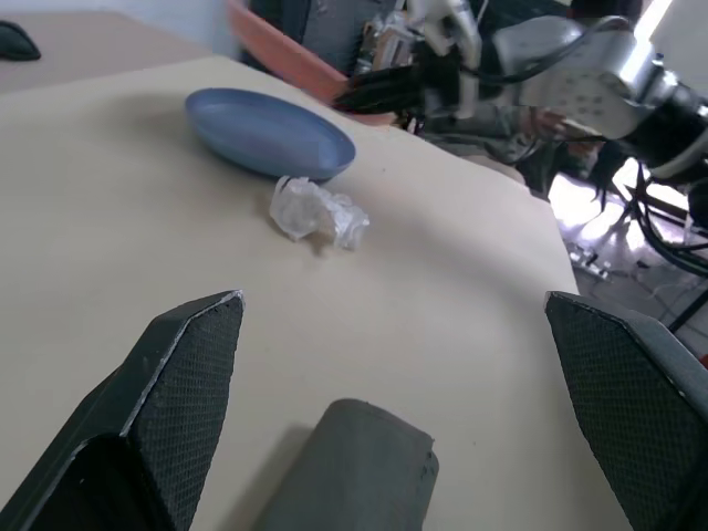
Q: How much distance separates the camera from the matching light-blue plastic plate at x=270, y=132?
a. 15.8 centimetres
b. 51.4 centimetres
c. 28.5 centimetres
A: b
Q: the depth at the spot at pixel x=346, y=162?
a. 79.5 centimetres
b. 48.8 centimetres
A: b
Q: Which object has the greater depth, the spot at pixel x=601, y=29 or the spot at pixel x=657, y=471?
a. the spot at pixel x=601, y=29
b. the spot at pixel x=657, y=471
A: a
